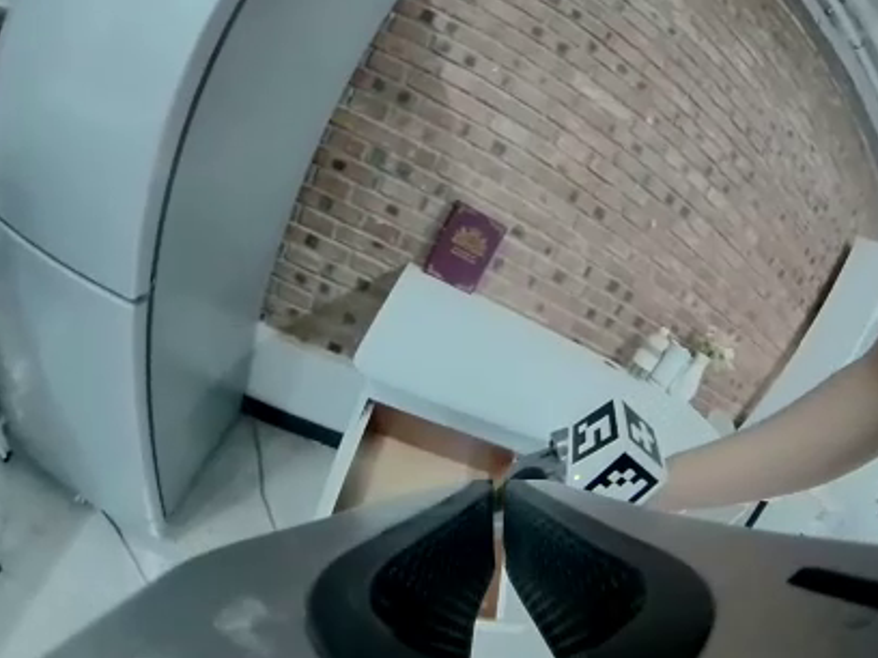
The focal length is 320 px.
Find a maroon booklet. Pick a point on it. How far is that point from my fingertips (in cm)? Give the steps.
Where the fingertips would meet: at (511, 471), depth ≈ 11.0 cm
Maroon booklet: at (468, 241), depth ≈ 88.8 cm
Forward = object depth − fingertip depth = 88.8 − 11.0 = 77.8 cm
Right of the fingertips ≈ -6.8 cm
Down from the fingertips ≈ -27.8 cm
Straight-line distance = √(forward² + right² + down²) = √(77.8² + (-6.8)² + (-27.8)²) = 82.9 cm
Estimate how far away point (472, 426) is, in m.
0.488
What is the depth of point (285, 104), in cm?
46.0
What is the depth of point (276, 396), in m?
0.977
